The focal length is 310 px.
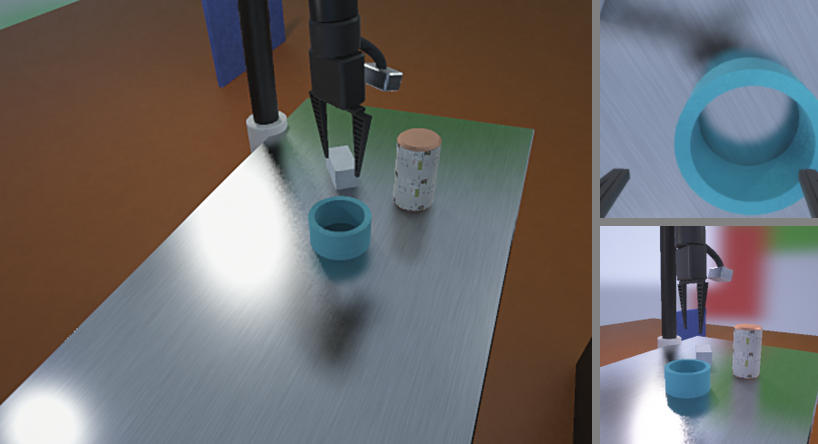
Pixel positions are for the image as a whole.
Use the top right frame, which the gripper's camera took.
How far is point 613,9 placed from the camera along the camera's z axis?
217mm

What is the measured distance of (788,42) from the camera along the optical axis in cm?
21.4

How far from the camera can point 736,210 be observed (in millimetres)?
202

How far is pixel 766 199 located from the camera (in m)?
0.198

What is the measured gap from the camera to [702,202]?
0.845 ft

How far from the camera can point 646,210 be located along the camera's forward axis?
0.864 ft

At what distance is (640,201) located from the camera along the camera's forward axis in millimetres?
261
